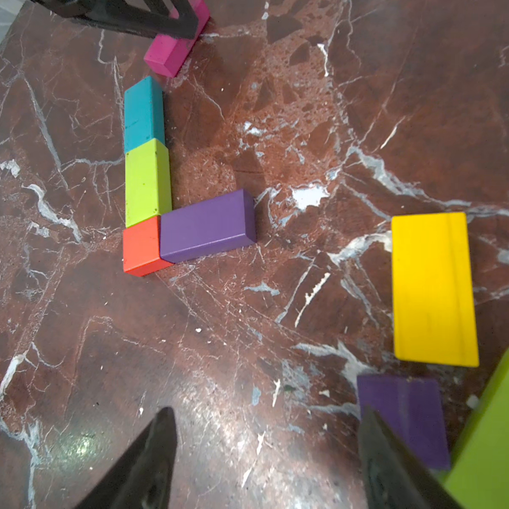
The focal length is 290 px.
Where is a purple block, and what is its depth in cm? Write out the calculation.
Pixel: (205, 228)
Endpoints: (200, 202), (213, 254)
Apparent size = sqrt((213 - 200)^2 + (254 - 202)^2) = 54 px
Physical size: about 3.1 cm
Distance = focal length * physical size / apparent size = 290 * 3.1 / 54 = 16.6 cm
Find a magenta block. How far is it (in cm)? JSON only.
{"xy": [168, 51], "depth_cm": 23.0}
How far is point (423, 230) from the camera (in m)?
0.126
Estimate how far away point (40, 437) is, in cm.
20.2
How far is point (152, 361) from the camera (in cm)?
18.2
